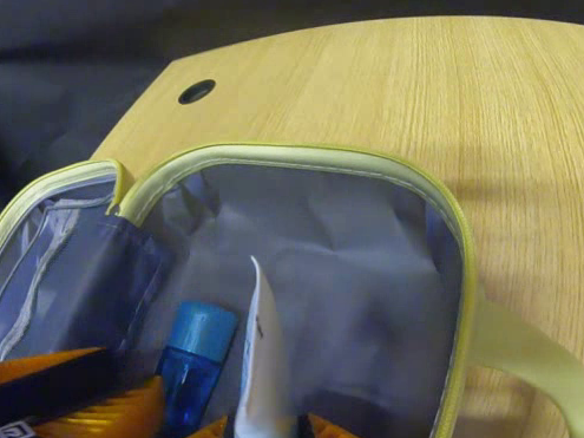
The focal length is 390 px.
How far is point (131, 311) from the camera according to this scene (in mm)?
217

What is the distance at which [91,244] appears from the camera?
21.0 cm

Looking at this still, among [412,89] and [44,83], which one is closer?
[412,89]

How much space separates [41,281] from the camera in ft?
0.94

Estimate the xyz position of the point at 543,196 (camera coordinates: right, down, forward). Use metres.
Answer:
(0.157, -0.021, 0.200)

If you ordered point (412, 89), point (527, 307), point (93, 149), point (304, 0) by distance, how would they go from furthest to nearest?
point (93, 149)
point (304, 0)
point (412, 89)
point (527, 307)

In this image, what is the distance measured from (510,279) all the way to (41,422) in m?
0.24

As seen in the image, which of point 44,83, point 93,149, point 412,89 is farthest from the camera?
point 93,149

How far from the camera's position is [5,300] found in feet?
0.97

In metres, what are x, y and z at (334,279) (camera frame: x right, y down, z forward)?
(0.024, 0.038, 0.212)

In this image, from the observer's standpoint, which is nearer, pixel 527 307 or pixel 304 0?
pixel 527 307

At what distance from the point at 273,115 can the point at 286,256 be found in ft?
0.57

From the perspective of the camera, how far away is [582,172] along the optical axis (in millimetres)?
197

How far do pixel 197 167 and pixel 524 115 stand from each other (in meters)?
0.24

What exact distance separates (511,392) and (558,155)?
0.578 ft

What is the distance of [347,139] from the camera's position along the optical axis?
0.29 metres

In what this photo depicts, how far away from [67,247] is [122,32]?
0.37 m

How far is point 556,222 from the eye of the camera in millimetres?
188

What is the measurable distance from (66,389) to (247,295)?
0.402 ft

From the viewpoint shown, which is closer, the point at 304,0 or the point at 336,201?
the point at 336,201

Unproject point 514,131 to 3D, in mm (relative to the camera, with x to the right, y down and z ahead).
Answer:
(161, -76, 235)

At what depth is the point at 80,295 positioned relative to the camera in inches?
7.42

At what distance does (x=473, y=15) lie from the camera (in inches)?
13.10
